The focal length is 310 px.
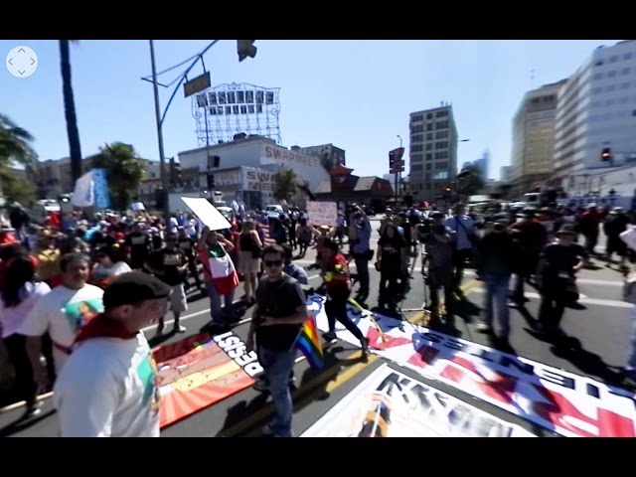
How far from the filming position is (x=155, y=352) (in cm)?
490

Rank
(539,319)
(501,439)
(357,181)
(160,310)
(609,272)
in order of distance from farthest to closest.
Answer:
(357,181) → (609,272) → (539,319) → (160,310) → (501,439)

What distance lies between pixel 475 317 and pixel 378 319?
73.5 inches

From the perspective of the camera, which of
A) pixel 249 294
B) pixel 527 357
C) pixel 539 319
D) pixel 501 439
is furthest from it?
pixel 249 294

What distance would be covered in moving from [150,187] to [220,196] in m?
40.5

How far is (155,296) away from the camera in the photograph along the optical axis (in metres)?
1.62

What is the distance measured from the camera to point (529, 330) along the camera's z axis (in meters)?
5.25

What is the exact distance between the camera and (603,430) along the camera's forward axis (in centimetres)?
298

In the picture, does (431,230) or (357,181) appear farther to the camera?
(357,181)

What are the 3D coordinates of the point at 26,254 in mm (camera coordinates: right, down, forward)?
(-3571, 201, 3787)

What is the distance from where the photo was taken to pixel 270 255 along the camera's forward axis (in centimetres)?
298

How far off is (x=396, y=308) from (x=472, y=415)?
3361 mm

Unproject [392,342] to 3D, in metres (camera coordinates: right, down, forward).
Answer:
(1.19, 1.67, 4.98)

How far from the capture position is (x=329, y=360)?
450cm

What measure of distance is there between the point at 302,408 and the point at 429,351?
7.20 feet

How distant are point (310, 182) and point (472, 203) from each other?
34.9 metres

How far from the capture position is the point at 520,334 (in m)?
5.12

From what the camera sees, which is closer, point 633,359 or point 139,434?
point 139,434

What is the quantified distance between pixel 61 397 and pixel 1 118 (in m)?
16.9

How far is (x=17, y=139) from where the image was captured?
13.9m

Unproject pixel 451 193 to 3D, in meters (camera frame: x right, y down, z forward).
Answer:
(10.69, -3.62, 24.73)

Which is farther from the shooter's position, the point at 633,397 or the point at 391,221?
the point at 391,221

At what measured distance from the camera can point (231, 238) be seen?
408 inches
